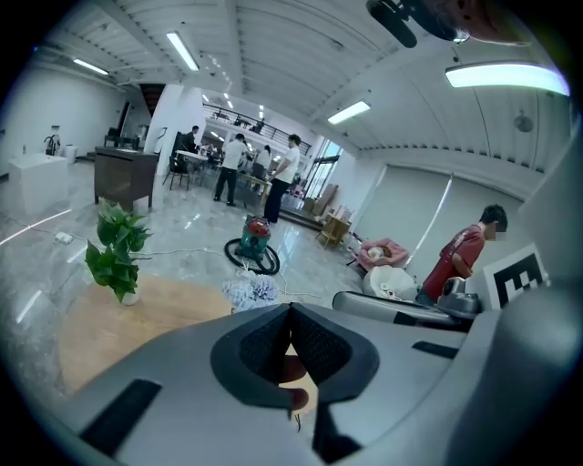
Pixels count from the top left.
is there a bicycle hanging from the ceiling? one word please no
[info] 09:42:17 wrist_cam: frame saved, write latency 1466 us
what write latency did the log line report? the log reported a write latency of 1466 us.
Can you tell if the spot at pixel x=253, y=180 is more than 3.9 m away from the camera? no
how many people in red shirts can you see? just one
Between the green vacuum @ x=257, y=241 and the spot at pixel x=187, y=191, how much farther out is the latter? 1.11 m
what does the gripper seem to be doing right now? being held near a table, not gripping any object
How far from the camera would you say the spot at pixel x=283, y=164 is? 2.19 m
